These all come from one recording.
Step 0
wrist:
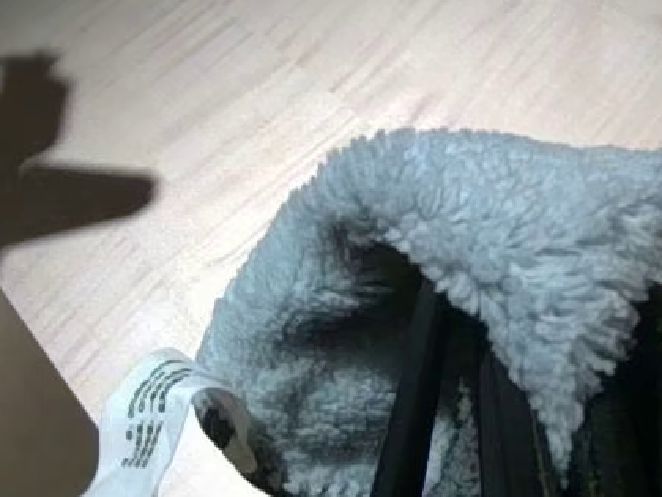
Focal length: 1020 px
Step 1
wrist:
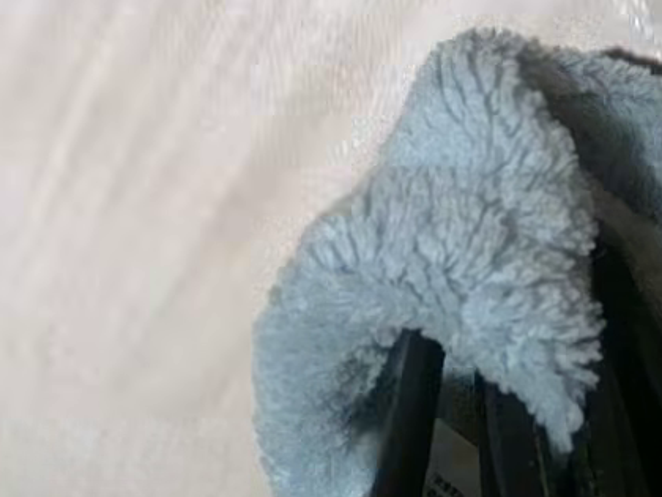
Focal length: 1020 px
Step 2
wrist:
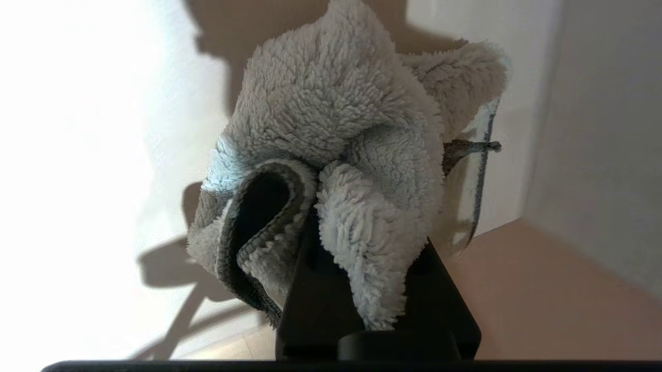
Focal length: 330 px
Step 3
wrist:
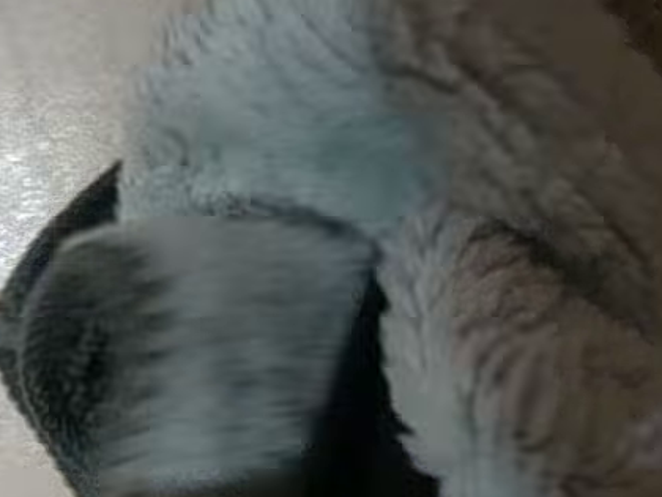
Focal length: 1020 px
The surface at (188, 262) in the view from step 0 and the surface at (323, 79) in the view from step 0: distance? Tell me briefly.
Around 12.8 centimetres.
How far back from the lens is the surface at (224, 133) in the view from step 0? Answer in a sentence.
It's 58.0 centimetres away.
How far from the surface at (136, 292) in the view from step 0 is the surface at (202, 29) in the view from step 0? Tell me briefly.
Just about 18.4 centimetres.
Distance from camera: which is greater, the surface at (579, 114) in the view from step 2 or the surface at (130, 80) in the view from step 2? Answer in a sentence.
The surface at (579, 114) in the view from step 2 is the more distant one.
